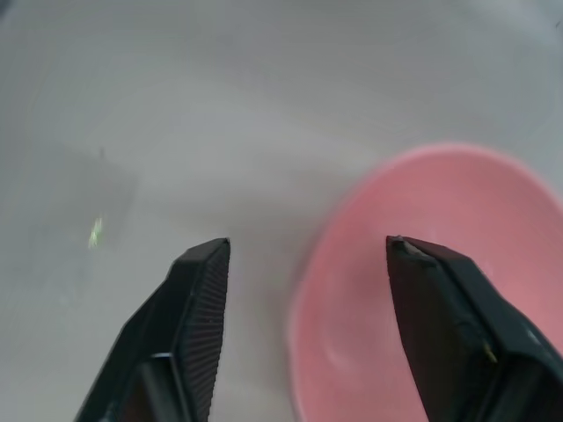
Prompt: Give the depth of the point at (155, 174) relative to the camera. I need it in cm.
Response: about 15 cm

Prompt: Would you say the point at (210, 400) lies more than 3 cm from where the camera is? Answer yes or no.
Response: yes

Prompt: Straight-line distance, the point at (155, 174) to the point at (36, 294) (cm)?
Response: about 7 cm

